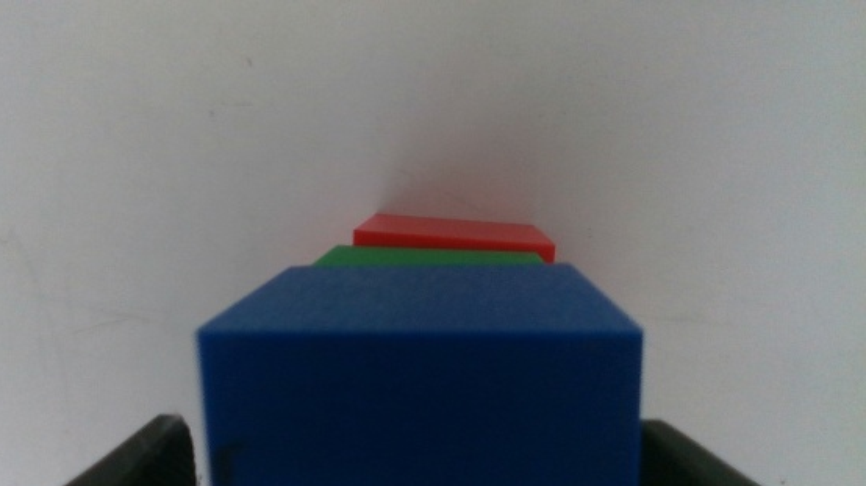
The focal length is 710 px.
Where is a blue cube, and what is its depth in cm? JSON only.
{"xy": [422, 410], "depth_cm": 10.1}
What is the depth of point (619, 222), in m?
0.224
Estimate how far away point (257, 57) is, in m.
0.225
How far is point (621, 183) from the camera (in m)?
0.222
